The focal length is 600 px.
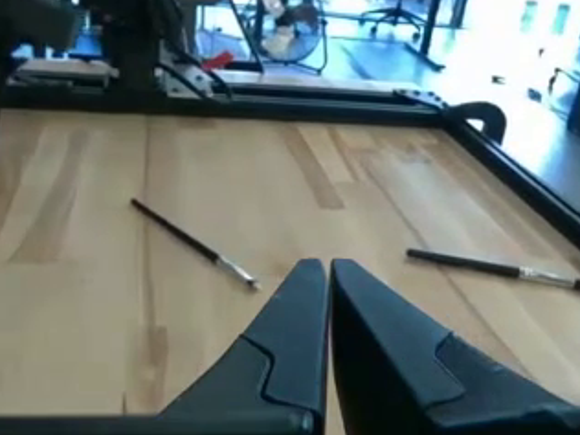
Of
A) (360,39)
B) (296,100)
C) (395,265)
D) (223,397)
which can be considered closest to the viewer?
(223,397)

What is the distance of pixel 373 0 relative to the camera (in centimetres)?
449.8

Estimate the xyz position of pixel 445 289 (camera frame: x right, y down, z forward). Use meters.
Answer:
(0.107, 0.049, 0.420)

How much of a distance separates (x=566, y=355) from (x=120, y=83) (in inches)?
19.31

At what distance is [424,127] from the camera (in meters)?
0.713

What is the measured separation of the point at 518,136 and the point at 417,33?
1724 millimetres

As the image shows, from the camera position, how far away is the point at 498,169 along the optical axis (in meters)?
0.613

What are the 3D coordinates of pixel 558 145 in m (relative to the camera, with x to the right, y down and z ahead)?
(1.440, -0.387, 3.198)

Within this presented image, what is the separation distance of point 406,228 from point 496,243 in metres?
0.073

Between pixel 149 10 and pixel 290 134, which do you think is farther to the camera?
pixel 290 134

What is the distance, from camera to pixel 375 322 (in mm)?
80

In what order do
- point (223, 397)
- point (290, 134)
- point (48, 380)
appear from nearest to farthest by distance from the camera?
point (223, 397) → point (48, 380) → point (290, 134)

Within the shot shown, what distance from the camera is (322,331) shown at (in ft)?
0.253

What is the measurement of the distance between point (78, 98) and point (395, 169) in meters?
0.334

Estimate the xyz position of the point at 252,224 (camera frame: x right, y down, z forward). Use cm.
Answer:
(-2.9, 0.5, 46.0)

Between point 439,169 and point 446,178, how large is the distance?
2.0 cm

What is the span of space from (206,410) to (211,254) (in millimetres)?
356

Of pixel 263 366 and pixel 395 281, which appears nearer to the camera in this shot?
pixel 263 366

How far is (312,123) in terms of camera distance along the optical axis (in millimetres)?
673

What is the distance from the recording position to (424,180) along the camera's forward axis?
57.8cm

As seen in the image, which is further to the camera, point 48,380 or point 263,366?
point 48,380

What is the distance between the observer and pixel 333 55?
3963 millimetres

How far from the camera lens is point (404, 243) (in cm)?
46.6
